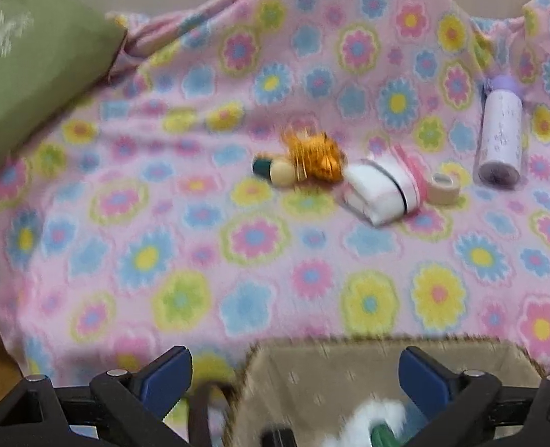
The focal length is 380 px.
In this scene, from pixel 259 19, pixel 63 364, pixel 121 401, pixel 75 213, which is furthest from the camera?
pixel 259 19

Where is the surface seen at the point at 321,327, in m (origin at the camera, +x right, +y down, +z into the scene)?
(0.036, 0.081, 0.286)

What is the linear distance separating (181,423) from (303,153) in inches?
12.06

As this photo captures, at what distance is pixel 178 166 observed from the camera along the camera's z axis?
47.9 cm

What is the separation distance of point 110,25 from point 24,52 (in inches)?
7.48

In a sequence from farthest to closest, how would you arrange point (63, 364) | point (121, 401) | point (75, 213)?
point (75, 213) → point (63, 364) → point (121, 401)

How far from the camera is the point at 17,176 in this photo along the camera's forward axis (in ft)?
1.215

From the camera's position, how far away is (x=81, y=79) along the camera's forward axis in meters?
0.479

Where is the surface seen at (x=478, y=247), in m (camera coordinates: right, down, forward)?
(0.212, 0.021, 0.353)

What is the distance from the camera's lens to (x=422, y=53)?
0.495 meters

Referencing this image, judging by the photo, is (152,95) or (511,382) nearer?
(511,382)

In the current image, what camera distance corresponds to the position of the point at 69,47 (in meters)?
0.441

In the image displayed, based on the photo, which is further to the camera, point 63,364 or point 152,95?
point 152,95

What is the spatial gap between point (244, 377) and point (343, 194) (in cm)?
24.8

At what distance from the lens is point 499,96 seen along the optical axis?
1.554 feet

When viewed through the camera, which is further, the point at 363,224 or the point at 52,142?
the point at 52,142

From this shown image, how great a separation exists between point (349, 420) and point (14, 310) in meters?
0.372

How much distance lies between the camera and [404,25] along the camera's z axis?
1.592ft

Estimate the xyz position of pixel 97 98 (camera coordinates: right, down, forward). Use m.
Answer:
(-0.279, -0.201, 0.522)

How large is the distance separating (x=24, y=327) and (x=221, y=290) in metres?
0.200

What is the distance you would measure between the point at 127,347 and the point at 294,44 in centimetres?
46.6

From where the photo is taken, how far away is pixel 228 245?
0.355m

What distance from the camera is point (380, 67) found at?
508 millimetres
